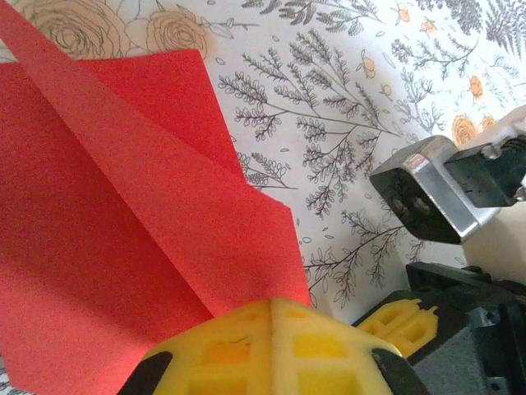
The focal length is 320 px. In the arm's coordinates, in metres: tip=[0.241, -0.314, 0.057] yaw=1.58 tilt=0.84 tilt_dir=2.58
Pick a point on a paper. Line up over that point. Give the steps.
Paper: at (126, 221)
Going straight down, the gripper lands at: (216, 303)
Gap right in the picture: about -0.037 m
Gap up in the picture: about 0.031 m
Picture right, in the arm's axes = (cos(yaw), sin(yaw)) = (cos(1.58), sin(1.58)) = (-0.009, 1.000)
Picture up, in the arm's axes = (-sin(yaw), cos(yaw)) = (-1.000, -0.009)
Move = gap right * picture right + gap up * picture up = -0.037 * (-0.009, 1.000) + 0.031 * (-1.000, -0.009) = (-0.031, -0.037) m
New position = tip + move = (0.241, -0.314) + (-0.031, -0.037) = (0.210, -0.351) m
Length of the move = sqrt((-0.031)^2 + (-0.037)^2) = 0.048 m
Lined up already (within 0.02 m)? 0.048 >= 0.02, so no
